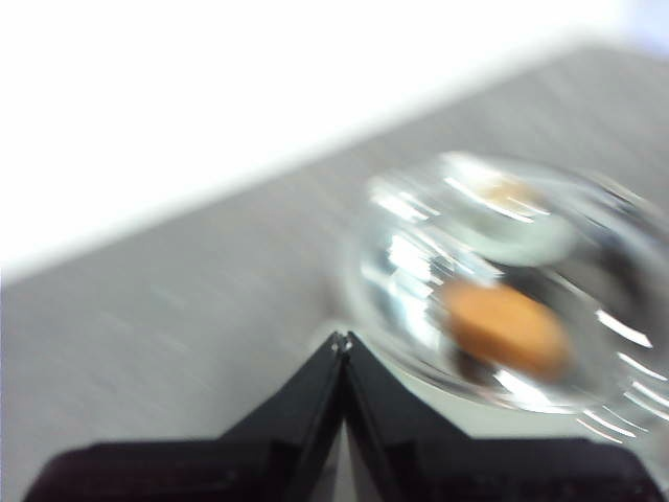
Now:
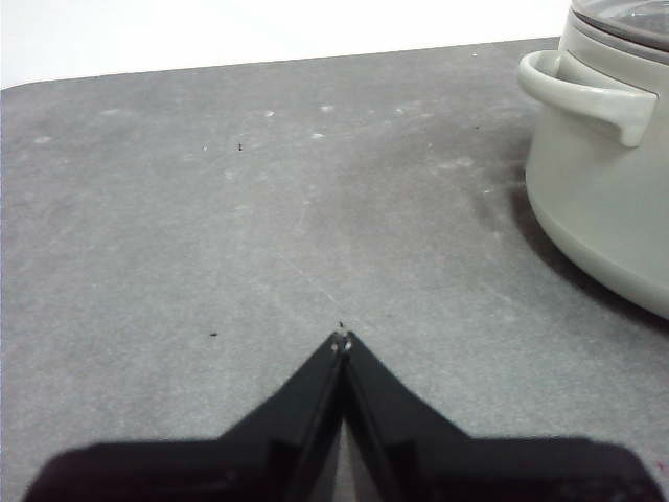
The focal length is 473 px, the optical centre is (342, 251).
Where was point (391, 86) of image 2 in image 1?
[213, 250]
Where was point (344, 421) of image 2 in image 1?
on the gripper
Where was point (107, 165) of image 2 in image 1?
out of view
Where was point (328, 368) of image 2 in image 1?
on the gripper
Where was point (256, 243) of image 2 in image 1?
out of view
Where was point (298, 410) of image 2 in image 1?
on the gripper
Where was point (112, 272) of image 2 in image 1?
out of view
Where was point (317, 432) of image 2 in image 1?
on the gripper
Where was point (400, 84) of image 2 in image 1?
[221, 244]
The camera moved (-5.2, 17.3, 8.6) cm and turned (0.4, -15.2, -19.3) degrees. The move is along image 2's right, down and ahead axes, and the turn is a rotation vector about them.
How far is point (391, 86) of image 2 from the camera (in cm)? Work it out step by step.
Same point in image 1: (213, 250)
Lens distortion: small
Without the rotation = (213, 250) rotated by (-0.4, 15.2, 19.3) degrees = (346, 233)
Disparity in y = 233 - 86 = 147 px
Pixels from centre = 233 - 251 = -18 px
Depth = (focal length · move down - pixels from centre · move ahead) / disparity = (473 · 17.3 - (-18) · 8.6) / 147 = (8182.9 - (-154.8)) / 147 = 8337.7 / 147 = 56.7 cm
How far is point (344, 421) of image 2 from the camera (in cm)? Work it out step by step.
Same point in image 1: it moves with the camera, so can't triangulate
Estimated depth ≈ 12.0 cm
